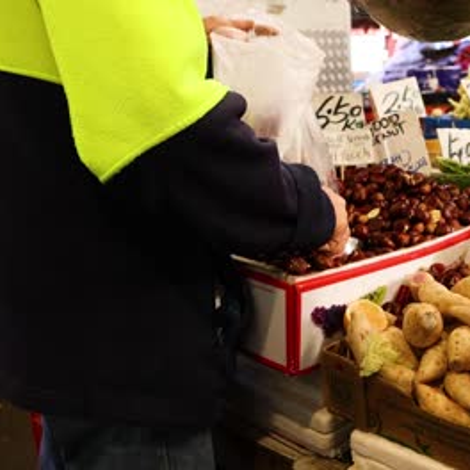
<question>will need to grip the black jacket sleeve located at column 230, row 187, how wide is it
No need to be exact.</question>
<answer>0.2 meters</answer>
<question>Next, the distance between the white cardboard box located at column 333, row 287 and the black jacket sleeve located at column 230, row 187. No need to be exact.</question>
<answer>0.4 meters</answer>
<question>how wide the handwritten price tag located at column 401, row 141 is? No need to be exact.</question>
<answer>0.1 meters</answer>
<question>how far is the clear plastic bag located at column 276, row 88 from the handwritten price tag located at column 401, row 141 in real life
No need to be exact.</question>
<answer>0.7 meters</answer>
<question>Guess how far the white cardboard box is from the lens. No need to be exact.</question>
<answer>1.8 meters</answer>
